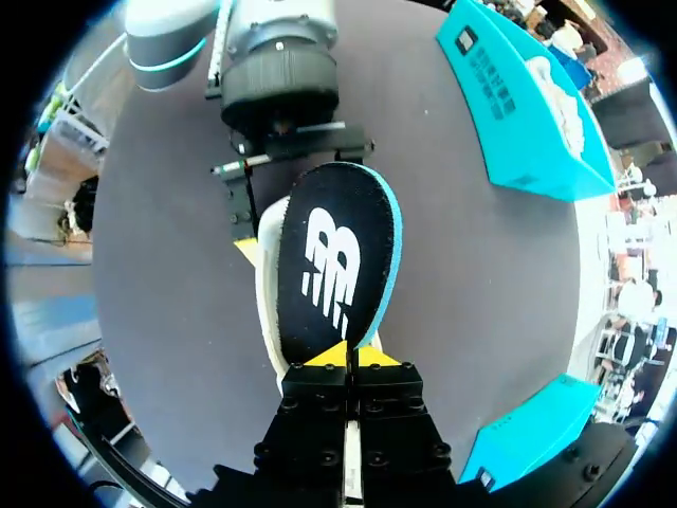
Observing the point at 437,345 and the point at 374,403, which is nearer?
the point at 374,403

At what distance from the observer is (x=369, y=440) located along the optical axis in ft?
0.172

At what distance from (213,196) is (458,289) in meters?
0.312

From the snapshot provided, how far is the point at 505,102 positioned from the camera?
0.615 feet

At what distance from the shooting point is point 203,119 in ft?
0.667

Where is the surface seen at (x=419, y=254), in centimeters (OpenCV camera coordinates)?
(7.5, -0.7, 24.5)

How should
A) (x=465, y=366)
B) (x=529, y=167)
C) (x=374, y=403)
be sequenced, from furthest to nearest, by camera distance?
(x=465, y=366), (x=529, y=167), (x=374, y=403)

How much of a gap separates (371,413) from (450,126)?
1.107 feet

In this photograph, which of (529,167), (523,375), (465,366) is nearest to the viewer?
(529,167)

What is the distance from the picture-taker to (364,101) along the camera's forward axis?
0.776 feet

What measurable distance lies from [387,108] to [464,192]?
150 millimetres

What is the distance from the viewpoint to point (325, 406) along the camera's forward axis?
69 millimetres

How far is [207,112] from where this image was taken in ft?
0.669

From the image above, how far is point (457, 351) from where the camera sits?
0.253 m

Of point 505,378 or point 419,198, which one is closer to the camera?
point 419,198

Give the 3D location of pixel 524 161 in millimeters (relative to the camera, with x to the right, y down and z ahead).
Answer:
(211, -122, 195)

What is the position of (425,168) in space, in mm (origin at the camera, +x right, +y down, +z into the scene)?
(89, -112, 248)

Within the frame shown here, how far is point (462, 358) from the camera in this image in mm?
255

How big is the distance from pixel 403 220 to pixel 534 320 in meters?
0.299

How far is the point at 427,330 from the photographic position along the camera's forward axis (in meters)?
0.246

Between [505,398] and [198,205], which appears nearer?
[198,205]

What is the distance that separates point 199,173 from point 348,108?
0.657ft

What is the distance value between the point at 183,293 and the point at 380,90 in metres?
0.362
